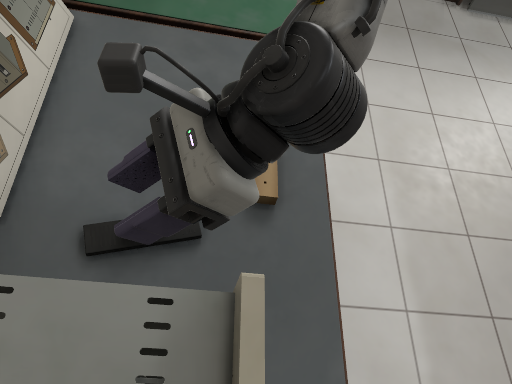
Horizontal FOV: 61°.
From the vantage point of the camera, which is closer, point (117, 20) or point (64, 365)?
point (64, 365)

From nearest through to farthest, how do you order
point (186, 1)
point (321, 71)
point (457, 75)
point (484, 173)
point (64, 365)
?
point (64, 365), point (321, 71), point (186, 1), point (484, 173), point (457, 75)

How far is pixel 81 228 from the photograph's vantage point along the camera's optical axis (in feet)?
1.384

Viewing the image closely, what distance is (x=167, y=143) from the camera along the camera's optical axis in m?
0.343

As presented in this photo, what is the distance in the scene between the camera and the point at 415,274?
57.20 inches

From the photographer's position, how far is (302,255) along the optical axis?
453 mm

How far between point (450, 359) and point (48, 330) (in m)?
1.366

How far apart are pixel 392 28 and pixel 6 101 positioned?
84.65 inches

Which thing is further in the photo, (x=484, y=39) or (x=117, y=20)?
(x=484, y=39)

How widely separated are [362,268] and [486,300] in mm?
432

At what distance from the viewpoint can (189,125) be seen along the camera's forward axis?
0.334 m

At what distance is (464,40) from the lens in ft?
7.528

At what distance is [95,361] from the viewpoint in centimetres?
21.1

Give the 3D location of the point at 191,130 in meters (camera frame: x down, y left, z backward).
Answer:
(-0.046, 0.049, -0.330)

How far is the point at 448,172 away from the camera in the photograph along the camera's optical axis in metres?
1.742

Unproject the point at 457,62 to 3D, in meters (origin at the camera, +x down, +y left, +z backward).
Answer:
(-0.642, -0.999, -2.172)

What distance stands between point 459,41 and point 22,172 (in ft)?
7.789

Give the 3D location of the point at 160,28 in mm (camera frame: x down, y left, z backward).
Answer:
(-225, 131, -603)

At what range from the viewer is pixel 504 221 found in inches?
65.27

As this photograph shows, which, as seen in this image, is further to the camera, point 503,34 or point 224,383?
point 503,34

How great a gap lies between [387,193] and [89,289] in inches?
59.28

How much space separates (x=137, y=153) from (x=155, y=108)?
0.169 meters

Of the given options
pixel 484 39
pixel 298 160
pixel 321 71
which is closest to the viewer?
pixel 321 71
